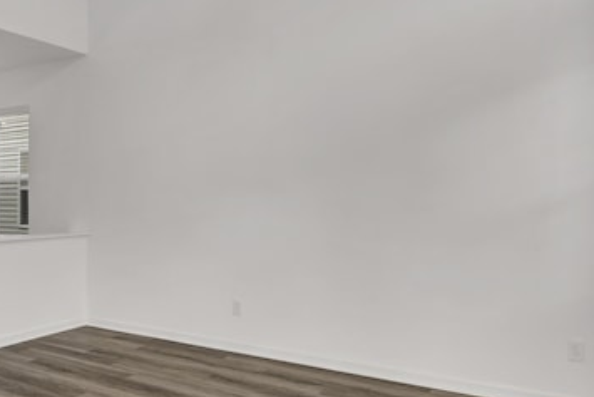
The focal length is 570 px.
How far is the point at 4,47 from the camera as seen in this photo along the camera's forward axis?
4.88 metres

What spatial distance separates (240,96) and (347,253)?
4.82ft

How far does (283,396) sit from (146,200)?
218 centimetres

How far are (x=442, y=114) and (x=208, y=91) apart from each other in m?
1.84

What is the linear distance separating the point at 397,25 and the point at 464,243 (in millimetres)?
1478

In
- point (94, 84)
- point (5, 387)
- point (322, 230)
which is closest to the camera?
point (5, 387)

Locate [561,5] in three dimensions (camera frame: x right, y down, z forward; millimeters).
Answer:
(1484, -1097, 3521)

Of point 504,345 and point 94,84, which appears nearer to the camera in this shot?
point 504,345

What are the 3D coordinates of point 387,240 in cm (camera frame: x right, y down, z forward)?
(58, 28, 392)

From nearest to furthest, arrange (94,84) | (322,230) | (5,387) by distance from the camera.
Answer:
(5,387), (322,230), (94,84)

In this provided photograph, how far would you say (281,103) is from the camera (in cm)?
427

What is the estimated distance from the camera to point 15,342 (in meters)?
4.42

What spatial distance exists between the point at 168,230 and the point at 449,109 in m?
2.40

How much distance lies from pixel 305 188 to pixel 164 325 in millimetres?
1748

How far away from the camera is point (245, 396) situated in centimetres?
347

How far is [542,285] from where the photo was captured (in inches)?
139

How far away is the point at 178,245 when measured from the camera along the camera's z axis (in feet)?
15.4

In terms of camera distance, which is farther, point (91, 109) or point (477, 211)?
point (91, 109)

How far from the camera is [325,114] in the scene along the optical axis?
4.12 m

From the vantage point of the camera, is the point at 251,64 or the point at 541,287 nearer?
the point at 541,287

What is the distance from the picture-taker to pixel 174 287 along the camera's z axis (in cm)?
471

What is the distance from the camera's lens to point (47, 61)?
17.7ft

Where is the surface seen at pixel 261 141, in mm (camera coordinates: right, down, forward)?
(-279, -431, 4353)
